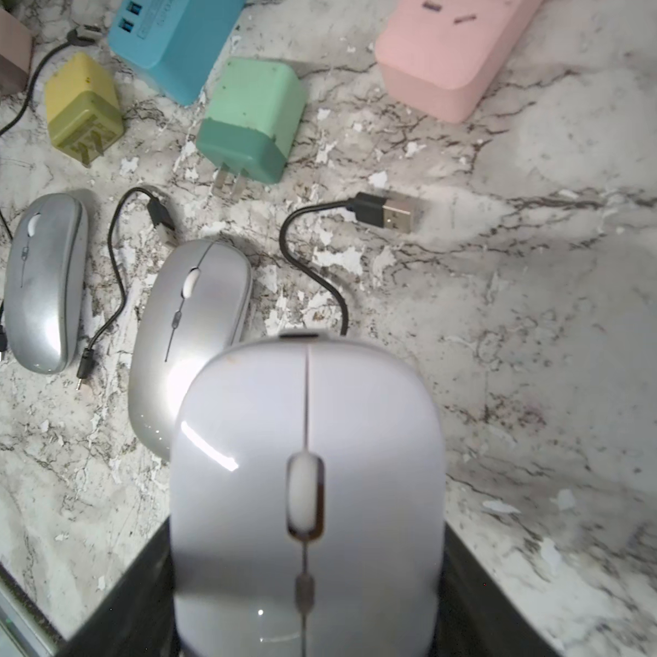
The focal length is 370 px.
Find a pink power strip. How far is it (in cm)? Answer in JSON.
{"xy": [447, 42], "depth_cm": 13.7}
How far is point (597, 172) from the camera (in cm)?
13.8
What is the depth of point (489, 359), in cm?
14.7
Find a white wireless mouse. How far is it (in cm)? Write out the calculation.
Location: (309, 468)
Edge pixels: (171, 495), (443, 495)
Span in pixels = 443 - 171 = 272 px
Real span ≈ 5.1 cm
Distance from the camera = focal length * real span / span in pixels = 370 * 5.1 / 272 = 6.9 cm
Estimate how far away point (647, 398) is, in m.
0.128
